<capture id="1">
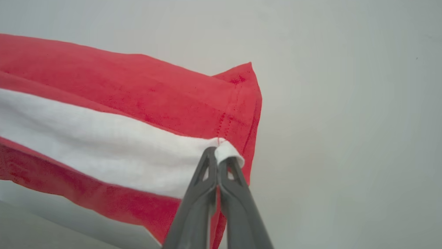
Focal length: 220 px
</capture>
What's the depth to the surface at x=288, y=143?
approx. 29.5 cm

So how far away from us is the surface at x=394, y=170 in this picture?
approx. 26.2 cm

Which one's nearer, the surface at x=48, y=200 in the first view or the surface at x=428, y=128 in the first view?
the surface at x=428, y=128 in the first view

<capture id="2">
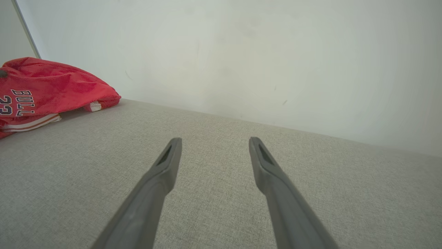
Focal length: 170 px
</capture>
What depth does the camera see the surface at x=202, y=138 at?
approx. 27.4 cm

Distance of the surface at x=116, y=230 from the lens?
approx. 5.4 cm

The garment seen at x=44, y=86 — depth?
approx. 30.5 cm

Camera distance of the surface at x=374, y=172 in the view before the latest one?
approx. 27.1 cm

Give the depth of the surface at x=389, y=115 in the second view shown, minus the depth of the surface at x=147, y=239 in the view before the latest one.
-9.2 cm

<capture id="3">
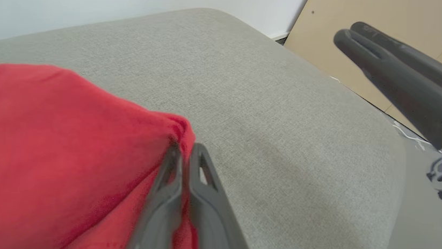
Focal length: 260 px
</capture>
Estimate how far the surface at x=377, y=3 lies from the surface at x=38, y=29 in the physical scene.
approx. 115.4 cm

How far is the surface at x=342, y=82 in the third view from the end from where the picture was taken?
approx. 27.2 cm

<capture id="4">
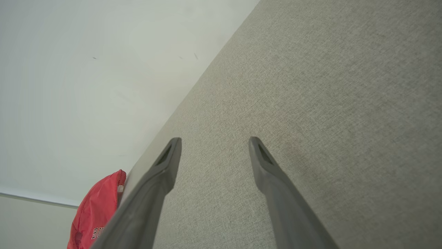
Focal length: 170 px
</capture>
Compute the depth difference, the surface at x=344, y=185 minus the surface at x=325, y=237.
approx. 5.5 cm

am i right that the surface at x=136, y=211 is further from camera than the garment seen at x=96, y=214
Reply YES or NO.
NO

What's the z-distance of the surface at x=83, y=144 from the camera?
approx. 66.4 cm

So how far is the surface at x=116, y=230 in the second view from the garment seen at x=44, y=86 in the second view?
approx. 40.1 cm

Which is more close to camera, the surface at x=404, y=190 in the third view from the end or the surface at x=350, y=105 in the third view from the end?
the surface at x=404, y=190 in the third view from the end

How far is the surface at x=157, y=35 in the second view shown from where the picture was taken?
approx. 48.7 cm

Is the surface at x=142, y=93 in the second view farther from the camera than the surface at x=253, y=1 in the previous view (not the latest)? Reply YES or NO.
NO

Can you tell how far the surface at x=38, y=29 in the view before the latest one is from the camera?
approx. 41.1 cm

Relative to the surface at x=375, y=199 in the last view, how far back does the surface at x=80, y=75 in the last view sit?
approx. 40.4 cm

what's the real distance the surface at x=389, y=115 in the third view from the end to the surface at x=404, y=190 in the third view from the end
approx. 25.0 cm

